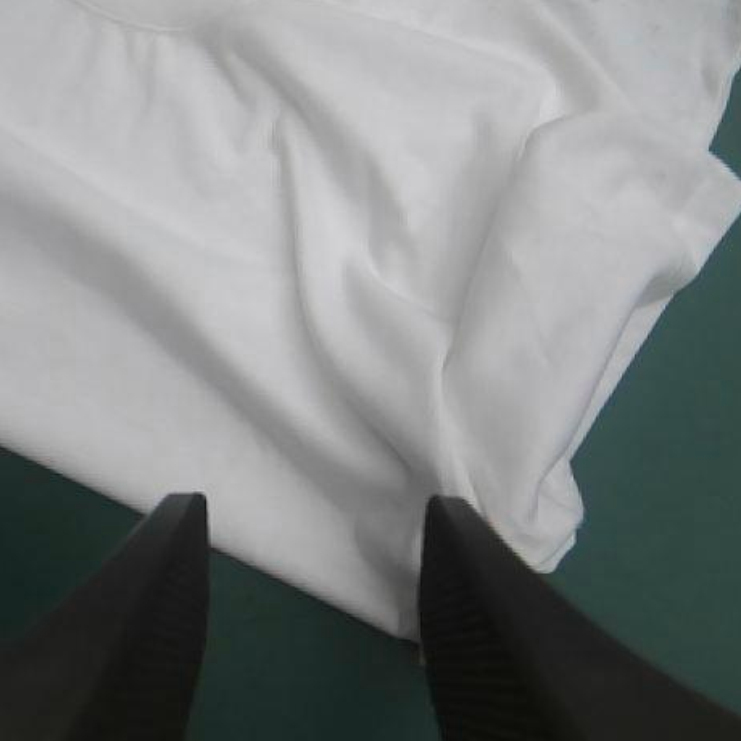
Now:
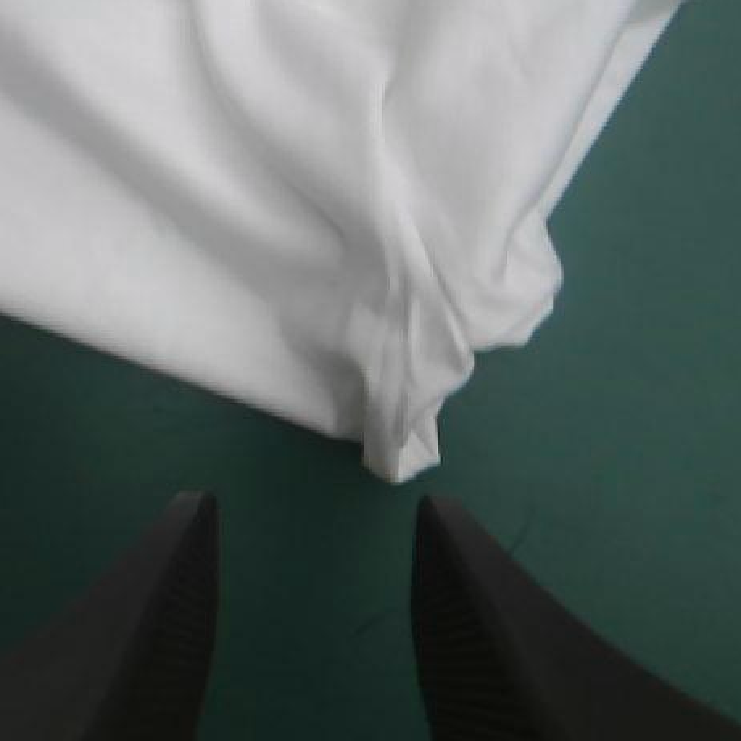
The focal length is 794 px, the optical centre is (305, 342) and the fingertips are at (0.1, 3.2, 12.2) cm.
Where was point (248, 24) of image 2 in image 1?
[342, 298]
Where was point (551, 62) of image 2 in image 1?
[570, 351]
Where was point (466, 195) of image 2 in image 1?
[505, 450]
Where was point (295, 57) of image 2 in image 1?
[376, 326]
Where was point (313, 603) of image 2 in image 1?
out of view
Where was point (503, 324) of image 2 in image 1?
[535, 557]
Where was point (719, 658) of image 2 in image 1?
out of view
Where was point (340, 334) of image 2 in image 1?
[405, 550]
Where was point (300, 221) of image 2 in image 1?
[375, 453]
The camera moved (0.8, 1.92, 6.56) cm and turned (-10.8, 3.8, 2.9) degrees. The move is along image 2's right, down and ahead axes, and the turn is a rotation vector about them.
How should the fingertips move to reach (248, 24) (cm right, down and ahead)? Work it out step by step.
Match in image 1: (342, 298)
Lens distortion: small
With the camera's turn undone = (342, 298) rotated by (10.8, -3.8, -2.9) degrees = (283, 144)
Parallax in y = 144 - 24 = 120 px
Pixels from centre = 144 - 342 = -198 px
Depth = (focal length × move down - pixels from centre × move ahead) / parallax = (794 × 1.92 - (-198) × 6.56) / 120 = (1524.48 - (-1298.88)) / 120 = 2823.36 / 120 = 23.5 cm
Right of the camera = (x - centre x) × depth / focal length = (248 - 305) × 23.5 / 794 = -1.7 cm
Down from the camera = (y - centre y) × depth / focal length = (24 - 342) × 23.5 / 794 = -9.4 cm
From the fingertips = (right, down, depth) - fingertips = (-1.7, -9.4, 23.5) - (0.1, 3.2, 12.2) = (-1.8, -12.6, 11.3) cm
Is that point where the fingertips would close? no
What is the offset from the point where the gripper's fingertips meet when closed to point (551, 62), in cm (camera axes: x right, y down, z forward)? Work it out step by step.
Match in image 1: (570, 351)
Lens distortion: small
With the camera's turn undone = (570, 351) rotated by (10.8, -3.8, -2.9) degrees = (513, 189)
Parallax in y = 189 - 62 = 127 px
Pixels from centre = 189 - 342 = -153 px
Depth = (focal length × move down - pixels from centre × move ahead) / parallax = (794 × 1.92 - (-153) × 6.56) / 127 = (1524.48 - (-1003.68)) / 127 = 2528.16 / 127 = 19.9 cm
Right of the camera = (x - centre x) × depth / focal length = (551 - 305) × 19.9 / 794 = 6.2 cm
Down from the camera = (y - centre y) × depth / focal length = (62 - 342) × 19.9 / 794 = -7.0 cm
From the fingertips = (right, down, depth) - fingertips = (6.2, -7.0, 19.9) - (0.1, 3.2, 12.2) = (6.1, -10.2, 7.7) cm
Is that point where the fingertips would close? no
